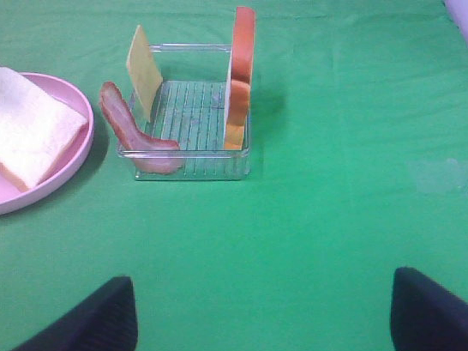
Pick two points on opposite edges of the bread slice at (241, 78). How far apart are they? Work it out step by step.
Real size ≈ 2.2 cm
Endpoints: (227, 77), (250, 79)
Apparent size = √((250 - 227)² + (79 - 77)²) = 23 px
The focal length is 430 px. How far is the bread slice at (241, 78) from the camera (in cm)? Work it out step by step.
Distance from the camera = focal length × real size / apparent size = 430 × 2.2 / 23 = 41.1 cm
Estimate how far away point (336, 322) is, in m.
0.362
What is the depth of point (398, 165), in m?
0.476
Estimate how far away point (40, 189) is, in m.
0.423
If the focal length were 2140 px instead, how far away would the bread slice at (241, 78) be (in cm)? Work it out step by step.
Distance from the camera = focal length × real size / apparent size = 2140 × 2.2 / 23 = 204.7 cm
